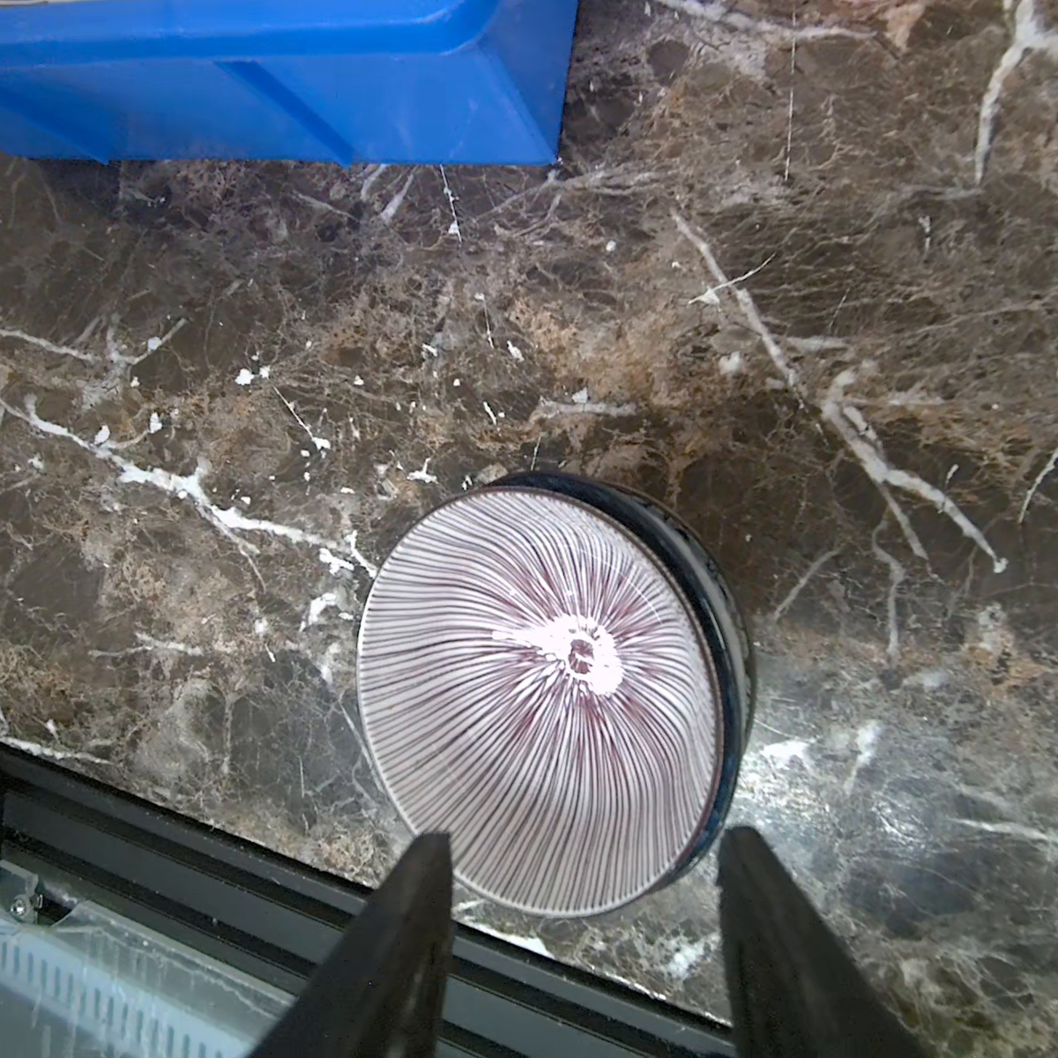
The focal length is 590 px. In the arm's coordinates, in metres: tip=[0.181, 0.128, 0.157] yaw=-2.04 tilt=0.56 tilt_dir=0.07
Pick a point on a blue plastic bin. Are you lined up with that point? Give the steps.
Blue plastic bin: pixel (343, 82)
Going straight down, the gripper lands at: (673, 700)
Offset right in the image ≈ -0.112 m
Offset up in the image ≈ 0.195 m
Image right, in the arm's axes = (cos(yaw), sin(yaw)) = (cos(-2.04), sin(-2.04)) = (-0.452, -0.892)
Image up, in the arm's axes = (-sin(yaw), cos(yaw)) = (0.892, -0.452)
Move = offset right · image right + offset up · image up = -0.112 · (-0.452, -0.892) + 0.195 · (0.892, -0.452) = (0.225, 0.012) m
Target = tip + move = (0.181, 0.128) + (0.225, 0.012) = (0.406, 0.140) m
Length of the move = √(0.225² + 0.012²) = 0.225 m
Lined up (within 0.02 m)? 0.225 ≥ 0.02, so no
